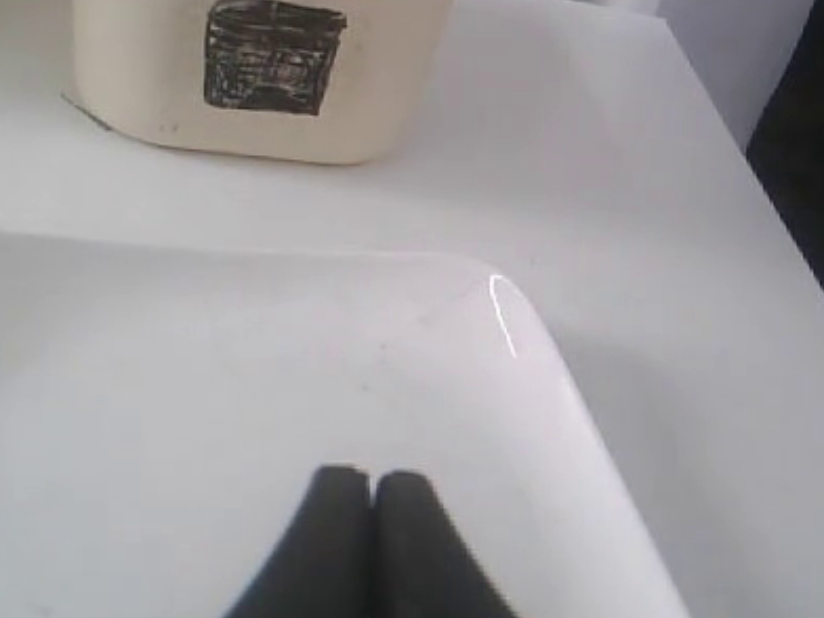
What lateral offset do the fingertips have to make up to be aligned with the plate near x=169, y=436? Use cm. 6.4 cm to the left
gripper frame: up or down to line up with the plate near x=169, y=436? down
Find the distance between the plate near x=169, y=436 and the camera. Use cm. 34.1 cm
